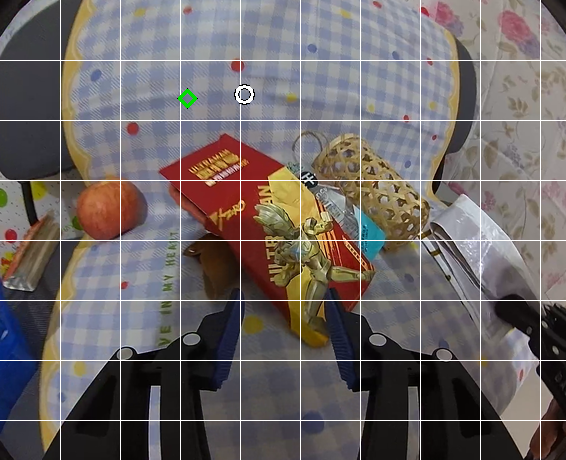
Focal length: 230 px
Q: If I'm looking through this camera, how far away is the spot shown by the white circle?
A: 8.4 inches
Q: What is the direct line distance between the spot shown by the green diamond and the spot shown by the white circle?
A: 2.3 inches
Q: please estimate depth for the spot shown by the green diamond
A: 7.6 inches
